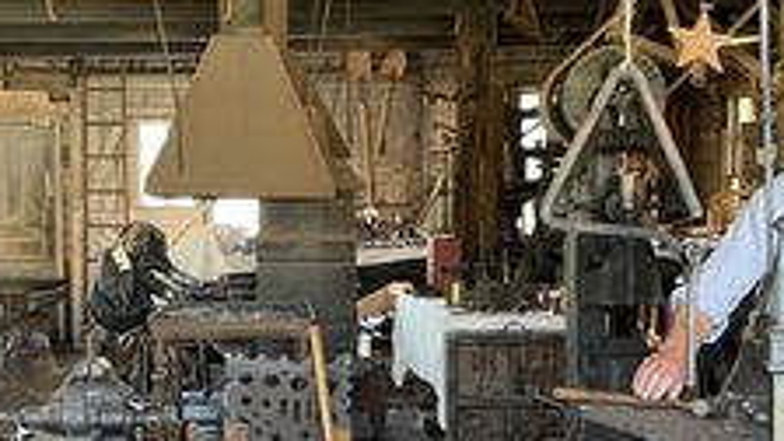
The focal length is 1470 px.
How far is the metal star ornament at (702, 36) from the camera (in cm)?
379.5
